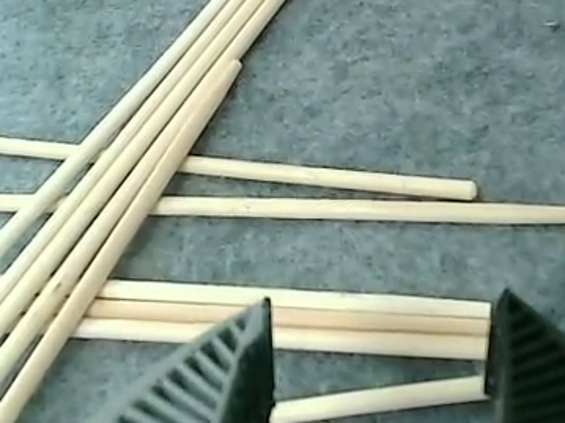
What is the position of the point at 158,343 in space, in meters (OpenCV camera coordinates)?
(-0.033, 0.035, 0.195)

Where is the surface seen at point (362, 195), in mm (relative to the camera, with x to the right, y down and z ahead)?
(23, -5, 204)

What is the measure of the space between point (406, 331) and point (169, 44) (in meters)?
0.136

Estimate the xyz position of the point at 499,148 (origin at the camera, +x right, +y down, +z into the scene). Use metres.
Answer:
(0.063, -0.018, 0.201)

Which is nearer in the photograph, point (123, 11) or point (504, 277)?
point (504, 277)

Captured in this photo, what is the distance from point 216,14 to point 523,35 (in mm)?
104

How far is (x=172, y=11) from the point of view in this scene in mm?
261

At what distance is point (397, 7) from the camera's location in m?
0.237

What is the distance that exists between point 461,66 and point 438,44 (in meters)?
0.012

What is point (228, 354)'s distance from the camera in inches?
4.42

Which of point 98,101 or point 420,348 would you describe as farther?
point 98,101

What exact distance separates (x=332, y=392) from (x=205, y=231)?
0.062 meters

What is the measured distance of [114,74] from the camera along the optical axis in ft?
0.824

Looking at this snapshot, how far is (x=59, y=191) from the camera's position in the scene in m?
0.223

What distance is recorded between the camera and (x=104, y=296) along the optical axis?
202mm

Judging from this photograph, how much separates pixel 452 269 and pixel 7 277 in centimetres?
12.3

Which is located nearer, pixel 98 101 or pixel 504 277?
pixel 504 277

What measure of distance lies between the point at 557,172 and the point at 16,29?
20.2 centimetres

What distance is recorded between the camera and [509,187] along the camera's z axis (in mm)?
194

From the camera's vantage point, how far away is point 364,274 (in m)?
0.191

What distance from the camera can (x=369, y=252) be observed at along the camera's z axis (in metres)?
0.194
